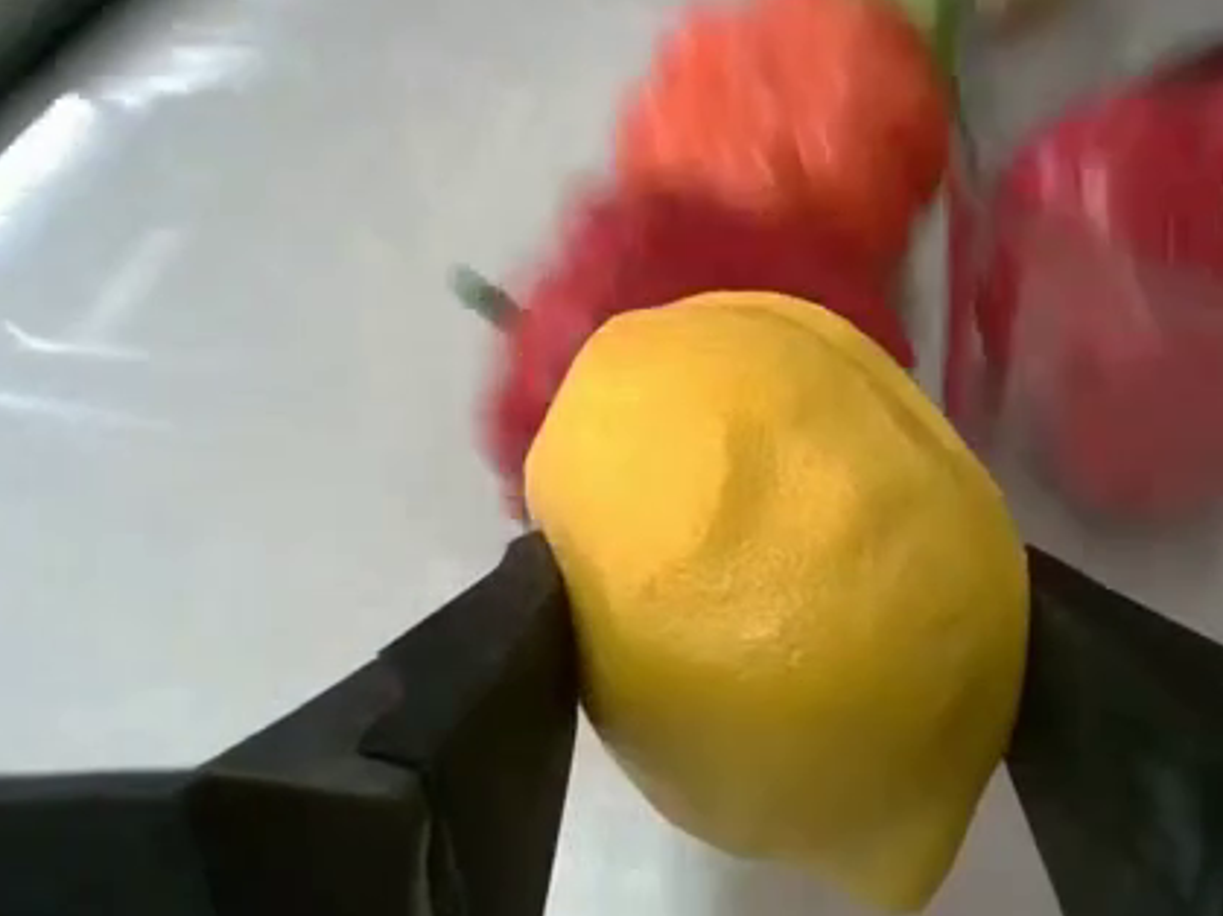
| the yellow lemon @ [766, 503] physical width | 5.2 cm |
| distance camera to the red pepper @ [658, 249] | 15.4 cm |
